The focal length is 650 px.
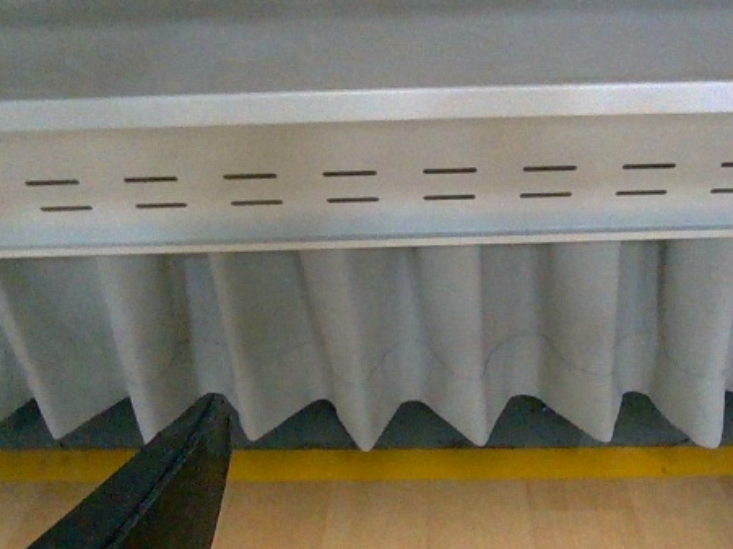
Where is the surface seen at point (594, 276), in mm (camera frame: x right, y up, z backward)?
(241, -3, -671)

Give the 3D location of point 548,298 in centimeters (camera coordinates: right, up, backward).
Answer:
(20.8, -2.7, -72.8)

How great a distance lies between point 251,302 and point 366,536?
298 millimetres

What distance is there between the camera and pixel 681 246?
0.655m

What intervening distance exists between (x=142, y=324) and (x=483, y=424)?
0.408 m

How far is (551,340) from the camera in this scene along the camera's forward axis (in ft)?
2.470

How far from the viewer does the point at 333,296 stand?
702 millimetres

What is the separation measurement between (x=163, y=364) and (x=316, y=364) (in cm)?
17.9

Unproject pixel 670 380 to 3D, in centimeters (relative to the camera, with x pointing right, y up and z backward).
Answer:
(35.6, -12.5, -73.9)

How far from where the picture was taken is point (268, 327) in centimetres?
76.2

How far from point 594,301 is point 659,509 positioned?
276mm

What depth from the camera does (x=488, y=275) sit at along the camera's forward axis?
715 millimetres

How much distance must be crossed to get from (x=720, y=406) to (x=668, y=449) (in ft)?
0.365

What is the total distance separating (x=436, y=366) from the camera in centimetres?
76.9

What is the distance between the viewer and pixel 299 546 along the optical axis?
0.746m

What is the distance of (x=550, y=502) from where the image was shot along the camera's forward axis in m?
0.769

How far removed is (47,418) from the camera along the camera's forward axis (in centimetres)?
80.2

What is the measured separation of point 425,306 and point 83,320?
0.413 metres
